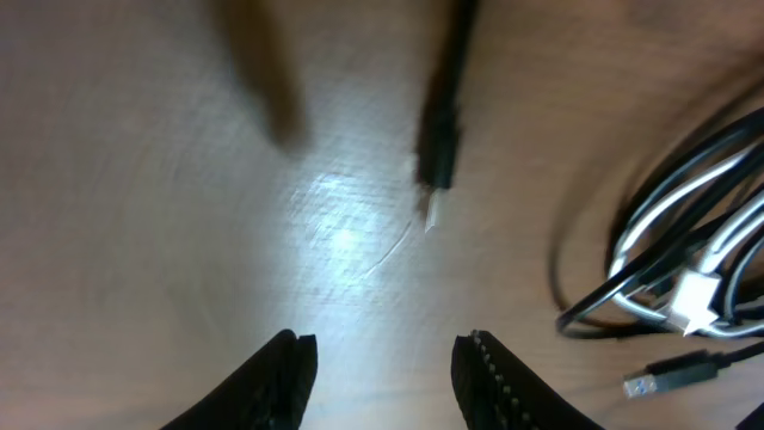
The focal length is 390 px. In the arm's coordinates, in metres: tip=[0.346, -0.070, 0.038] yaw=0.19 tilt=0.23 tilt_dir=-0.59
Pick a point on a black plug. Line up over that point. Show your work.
Black plug: pixel (436, 151)
Spot straight below the gripper: (359, 232)
Gap right in the image ~ 0.024 m
Gap up in the image ~ 0.030 m
Image right, in the arm's axes = (cos(yaw), sin(yaw)) = (cos(0.19), sin(0.19)) = (0.982, 0.189)
Image up, in the arm's axes = (-sin(yaw), cos(yaw)) = (-0.189, 0.982)
Move = gap right * image right + gap up * image up = 0.024 * (0.982, 0.189) + 0.030 * (-0.189, 0.982) = (0.018, 0.034) m
Target = tip + move = (0.346, -0.070) + (0.018, 0.034) = (0.364, -0.036) m
Distance to move = sqrt(0.018**2 + 0.034**2) = 0.038 m
Lined up before the move (within 0.02 m)? 0.038 >= 0.02, so no
